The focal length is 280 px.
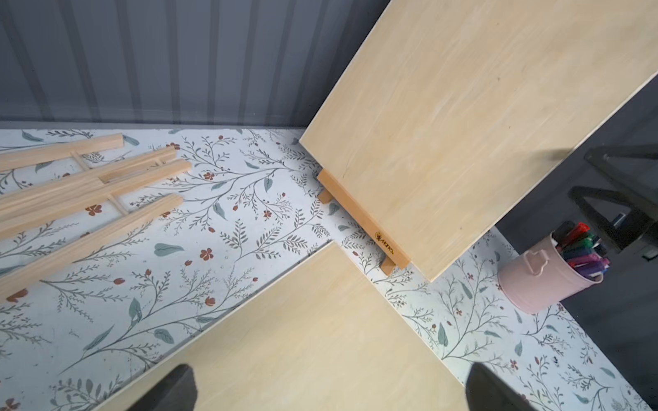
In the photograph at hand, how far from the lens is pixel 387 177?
15.89 inches

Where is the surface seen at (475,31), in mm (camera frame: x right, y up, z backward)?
(179, 199, -351)

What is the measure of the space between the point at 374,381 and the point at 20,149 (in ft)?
1.698

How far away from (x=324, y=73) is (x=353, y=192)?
0.872 ft

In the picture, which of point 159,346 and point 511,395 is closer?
point 511,395

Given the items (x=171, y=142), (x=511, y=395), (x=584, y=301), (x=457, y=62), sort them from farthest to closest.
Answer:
(x=584, y=301) → (x=171, y=142) → (x=457, y=62) → (x=511, y=395)

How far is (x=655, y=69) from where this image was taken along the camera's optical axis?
27.8cm

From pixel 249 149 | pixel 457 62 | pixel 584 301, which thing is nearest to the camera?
pixel 457 62

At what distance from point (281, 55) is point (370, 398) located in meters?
0.509

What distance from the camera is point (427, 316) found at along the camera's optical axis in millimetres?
414

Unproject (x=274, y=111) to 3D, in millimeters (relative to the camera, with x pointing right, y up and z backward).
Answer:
(-112, 179, -577)

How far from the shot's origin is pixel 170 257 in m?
0.334

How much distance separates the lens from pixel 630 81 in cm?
28.5

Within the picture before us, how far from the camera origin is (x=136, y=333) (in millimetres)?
275

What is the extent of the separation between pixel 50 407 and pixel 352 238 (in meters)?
0.374

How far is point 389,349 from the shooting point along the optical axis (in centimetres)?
35.3

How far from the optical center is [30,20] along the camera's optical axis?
33.9 centimetres

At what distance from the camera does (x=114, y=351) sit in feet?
0.850

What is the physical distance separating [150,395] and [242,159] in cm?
43.6

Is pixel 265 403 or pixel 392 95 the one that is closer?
pixel 265 403

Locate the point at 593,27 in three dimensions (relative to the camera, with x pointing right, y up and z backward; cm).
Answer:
(27.7, 17.4, -30.0)

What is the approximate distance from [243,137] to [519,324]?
577mm

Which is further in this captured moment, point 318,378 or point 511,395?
point 318,378
